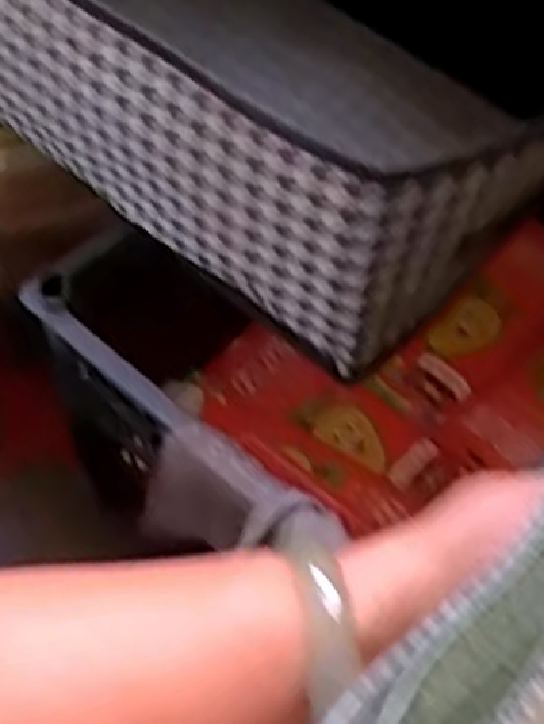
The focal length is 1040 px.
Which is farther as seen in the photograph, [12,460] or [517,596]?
[12,460]

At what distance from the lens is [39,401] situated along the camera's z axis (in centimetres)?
90.2

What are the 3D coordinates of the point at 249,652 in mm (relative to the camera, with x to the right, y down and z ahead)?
(-6, 78, 281)

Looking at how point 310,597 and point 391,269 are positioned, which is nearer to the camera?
point 310,597

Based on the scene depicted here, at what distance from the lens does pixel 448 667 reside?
0.28 meters

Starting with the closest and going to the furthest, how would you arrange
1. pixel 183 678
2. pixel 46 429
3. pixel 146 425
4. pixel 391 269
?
1. pixel 183 678
2. pixel 391 269
3. pixel 146 425
4. pixel 46 429

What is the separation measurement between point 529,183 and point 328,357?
16.3 centimetres

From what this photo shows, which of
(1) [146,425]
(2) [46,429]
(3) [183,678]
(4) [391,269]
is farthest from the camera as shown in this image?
(2) [46,429]

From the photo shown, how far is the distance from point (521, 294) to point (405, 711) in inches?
26.45

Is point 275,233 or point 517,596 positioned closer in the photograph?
point 517,596

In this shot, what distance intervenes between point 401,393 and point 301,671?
599 mm

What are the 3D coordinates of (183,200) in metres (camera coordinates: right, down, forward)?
(-0.053, -0.097, 0.621)

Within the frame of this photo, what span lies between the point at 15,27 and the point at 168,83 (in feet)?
0.44

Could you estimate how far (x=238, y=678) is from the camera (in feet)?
0.91

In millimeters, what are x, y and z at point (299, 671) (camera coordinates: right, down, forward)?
(8, 84, 284)

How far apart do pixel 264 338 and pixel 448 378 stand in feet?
0.52

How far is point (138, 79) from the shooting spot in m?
0.57

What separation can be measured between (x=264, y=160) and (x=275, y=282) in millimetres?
97

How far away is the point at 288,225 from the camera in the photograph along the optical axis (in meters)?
0.57

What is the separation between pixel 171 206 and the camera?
0.64m

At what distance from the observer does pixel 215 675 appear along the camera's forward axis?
0.28 m

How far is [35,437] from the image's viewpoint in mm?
911

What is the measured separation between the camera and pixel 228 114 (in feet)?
1.77
